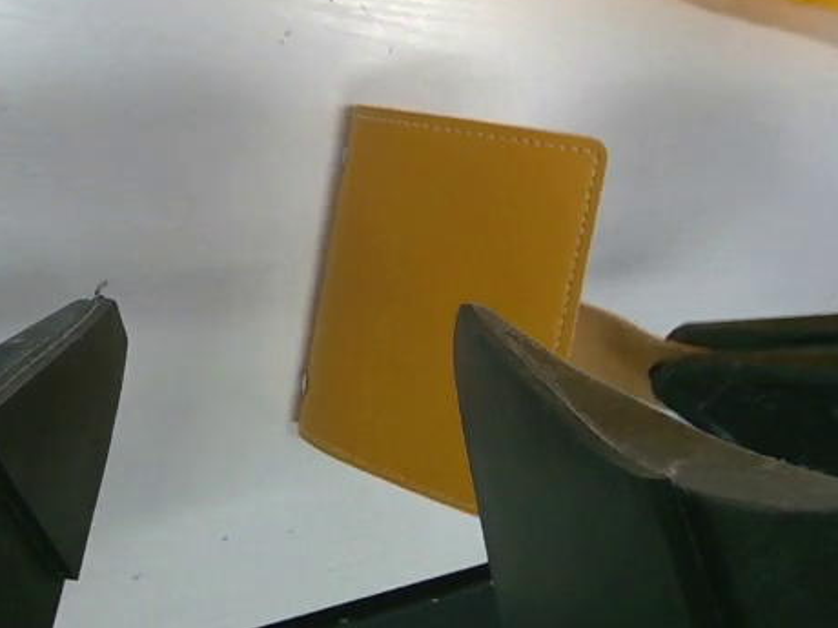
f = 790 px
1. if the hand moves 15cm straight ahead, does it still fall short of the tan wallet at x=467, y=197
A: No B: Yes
A
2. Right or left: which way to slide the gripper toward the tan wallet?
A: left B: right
B
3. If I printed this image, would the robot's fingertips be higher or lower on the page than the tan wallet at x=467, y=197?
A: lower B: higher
A
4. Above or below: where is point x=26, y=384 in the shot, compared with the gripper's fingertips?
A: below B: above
A
